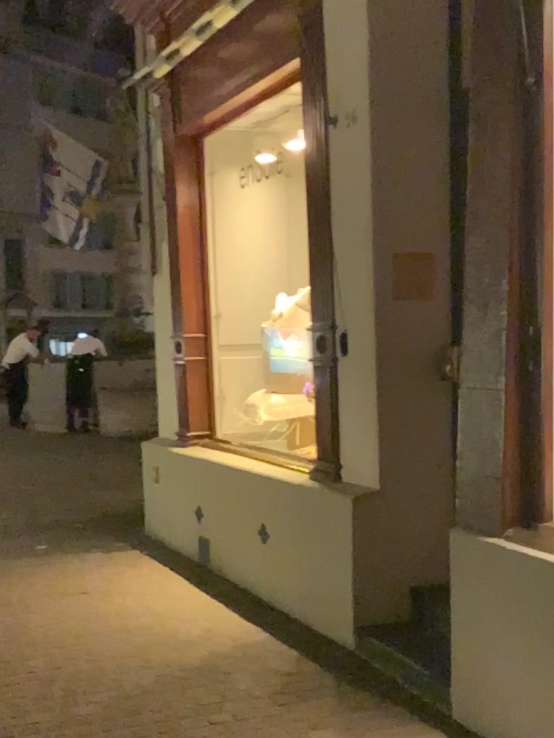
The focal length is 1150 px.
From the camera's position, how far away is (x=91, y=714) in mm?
4334

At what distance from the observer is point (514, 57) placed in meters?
3.84

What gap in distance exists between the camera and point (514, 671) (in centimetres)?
375

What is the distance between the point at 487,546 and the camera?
3847 mm

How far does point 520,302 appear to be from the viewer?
388 centimetres

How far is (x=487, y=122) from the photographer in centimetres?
394

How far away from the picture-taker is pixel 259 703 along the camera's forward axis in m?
4.38

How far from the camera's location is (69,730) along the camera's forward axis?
4.16 meters

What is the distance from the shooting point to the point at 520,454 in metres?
3.93
